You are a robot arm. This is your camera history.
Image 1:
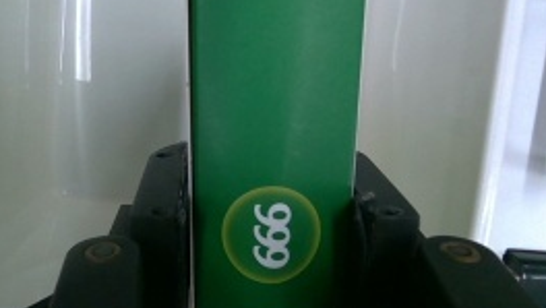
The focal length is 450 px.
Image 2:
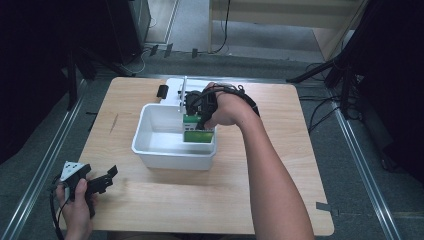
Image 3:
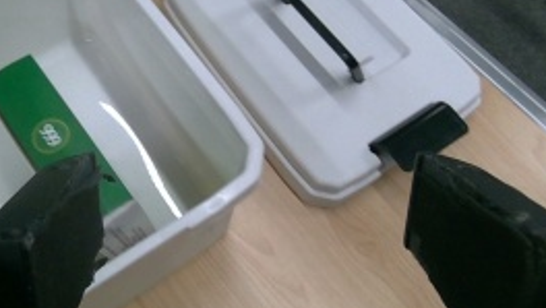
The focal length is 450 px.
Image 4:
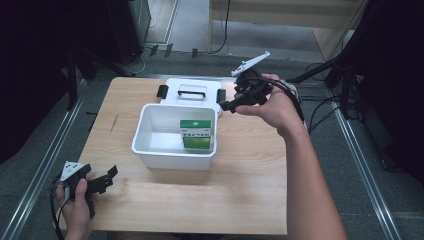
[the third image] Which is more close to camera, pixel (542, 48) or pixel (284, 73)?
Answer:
pixel (284, 73)
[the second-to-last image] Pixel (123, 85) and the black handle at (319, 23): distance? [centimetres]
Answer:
15.7
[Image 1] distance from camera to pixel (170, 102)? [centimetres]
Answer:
24.6
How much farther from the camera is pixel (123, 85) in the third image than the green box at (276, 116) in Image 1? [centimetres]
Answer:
26.7
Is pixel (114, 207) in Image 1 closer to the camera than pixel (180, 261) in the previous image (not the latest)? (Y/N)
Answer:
Y.
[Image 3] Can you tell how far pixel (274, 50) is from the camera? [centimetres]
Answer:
35.9
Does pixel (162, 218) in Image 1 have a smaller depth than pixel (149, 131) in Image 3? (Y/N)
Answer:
Y.
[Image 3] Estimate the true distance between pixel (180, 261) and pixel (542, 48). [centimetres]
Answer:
118.9
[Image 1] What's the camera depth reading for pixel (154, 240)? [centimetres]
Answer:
7.5
